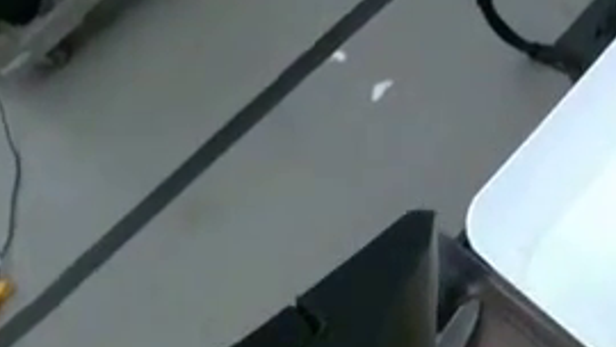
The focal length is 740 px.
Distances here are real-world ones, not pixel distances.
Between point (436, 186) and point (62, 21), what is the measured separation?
126.7 cm

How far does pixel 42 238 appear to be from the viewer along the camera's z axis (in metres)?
2.00

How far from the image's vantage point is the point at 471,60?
1.58 meters

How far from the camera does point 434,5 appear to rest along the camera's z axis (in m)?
1.71

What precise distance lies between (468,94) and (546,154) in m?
1.18

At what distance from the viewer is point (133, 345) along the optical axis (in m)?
1.70

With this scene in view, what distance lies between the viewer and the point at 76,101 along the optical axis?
2.20 metres

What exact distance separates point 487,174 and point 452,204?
0.09 meters

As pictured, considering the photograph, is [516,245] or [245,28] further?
[245,28]

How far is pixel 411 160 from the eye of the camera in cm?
154.1

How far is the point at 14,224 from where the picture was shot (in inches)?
81.71

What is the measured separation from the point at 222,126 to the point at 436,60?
562 millimetres

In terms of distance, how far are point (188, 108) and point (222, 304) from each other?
564mm

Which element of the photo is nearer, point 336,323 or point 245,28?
point 336,323

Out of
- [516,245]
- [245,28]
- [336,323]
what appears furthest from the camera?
[245,28]

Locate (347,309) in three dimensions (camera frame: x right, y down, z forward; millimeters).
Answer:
(4, 13, 76)

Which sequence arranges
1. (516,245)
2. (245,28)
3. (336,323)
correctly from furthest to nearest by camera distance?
1. (245,28)
2. (516,245)
3. (336,323)

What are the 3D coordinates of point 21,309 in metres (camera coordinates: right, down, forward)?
(-0.640, 0.306, 1.921)

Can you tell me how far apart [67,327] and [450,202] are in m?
0.92

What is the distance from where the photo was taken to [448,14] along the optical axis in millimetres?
1673

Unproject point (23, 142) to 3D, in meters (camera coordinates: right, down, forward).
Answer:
(-0.753, -0.093, 2.225)

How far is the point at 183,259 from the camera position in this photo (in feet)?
5.71
